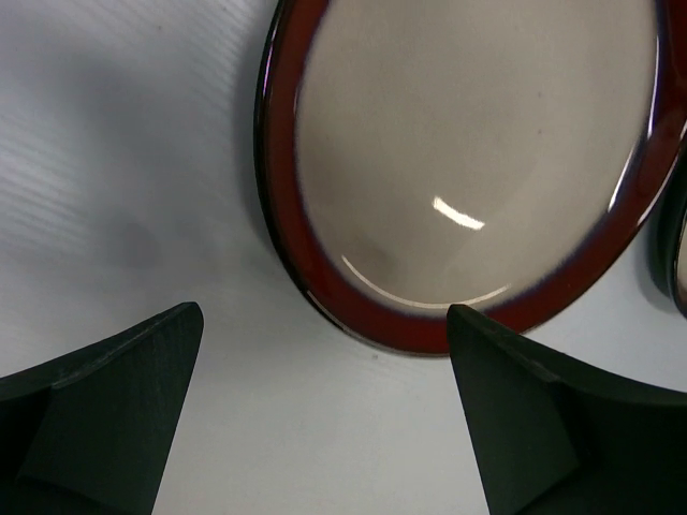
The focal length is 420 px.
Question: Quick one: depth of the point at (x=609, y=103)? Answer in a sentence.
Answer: The point at (x=609, y=103) sits about 197 millimetres away.

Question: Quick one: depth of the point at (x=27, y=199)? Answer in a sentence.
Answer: The point at (x=27, y=199) sits about 134 millimetres away.

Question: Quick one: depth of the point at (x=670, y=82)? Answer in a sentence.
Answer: The point at (x=670, y=82) sits about 189 millimetres away.

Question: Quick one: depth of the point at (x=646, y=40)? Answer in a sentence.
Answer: The point at (x=646, y=40) sits about 182 millimetres away.

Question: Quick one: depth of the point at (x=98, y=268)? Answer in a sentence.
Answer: The point at (x=98, y=268) sits about 150 millimetres away.

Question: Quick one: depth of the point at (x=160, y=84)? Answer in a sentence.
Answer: The point at (x=160, y=84) sits about 134 millimetres away.

